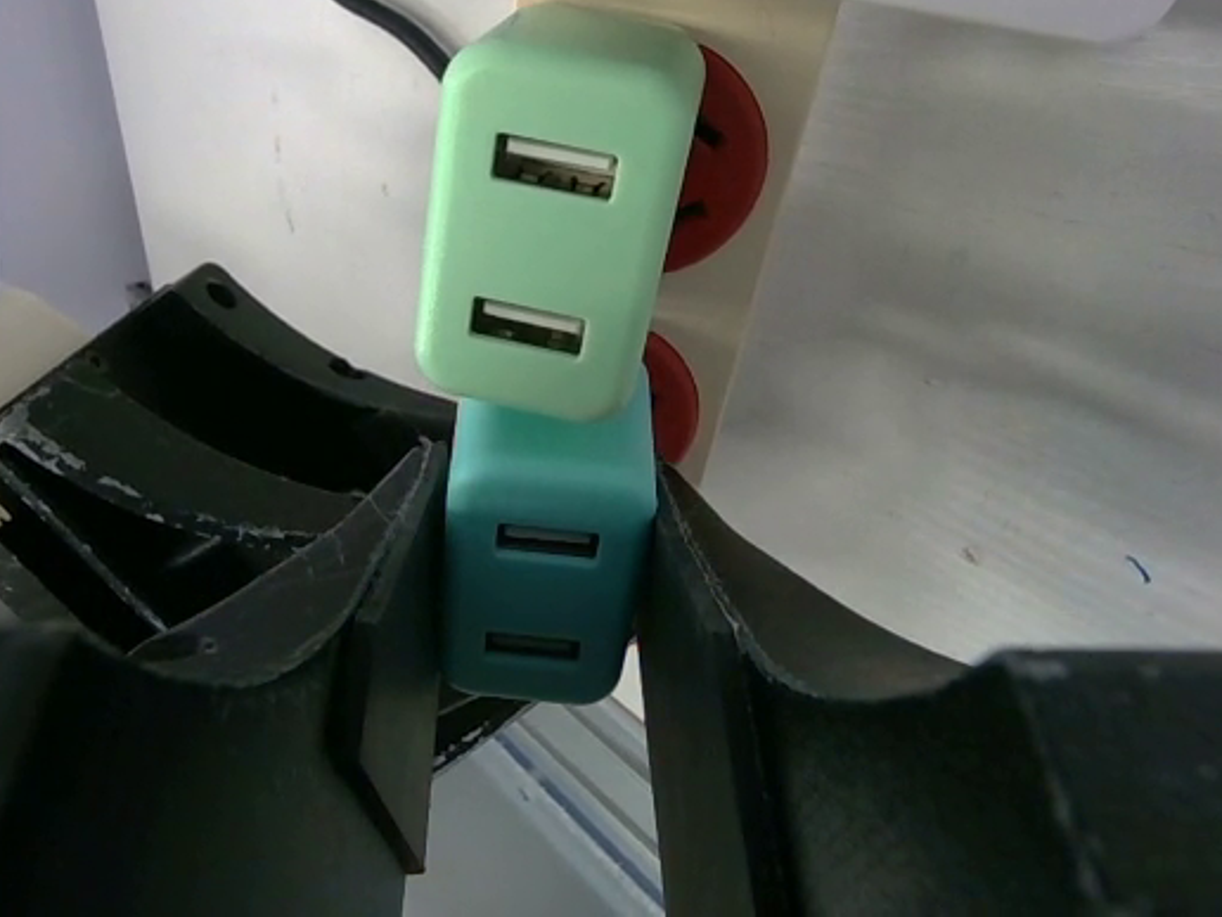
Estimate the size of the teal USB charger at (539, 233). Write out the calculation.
Real size ≈ 4.6 cm
Edge pixels: (501, 402), (591, 9)
Size in the image = √((591 - 501)² + (402 - 9)²) = 403 px
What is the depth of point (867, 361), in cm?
19.1
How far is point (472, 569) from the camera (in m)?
0.095
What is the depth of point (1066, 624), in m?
0.171
